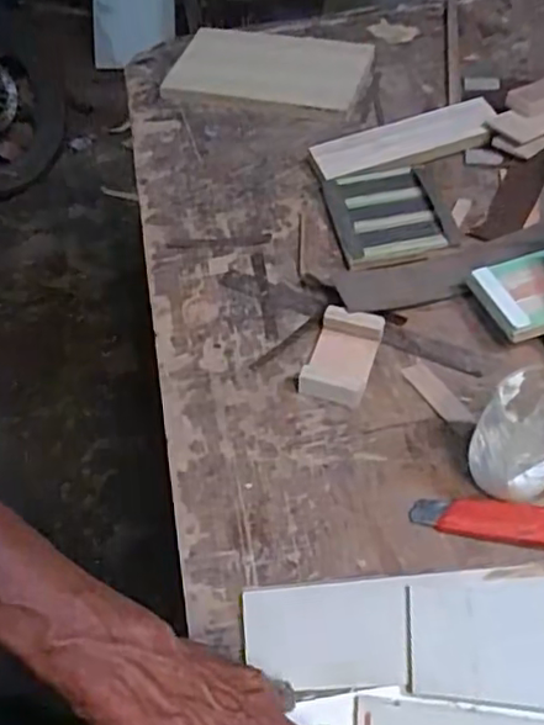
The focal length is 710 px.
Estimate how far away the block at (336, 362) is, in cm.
60.2
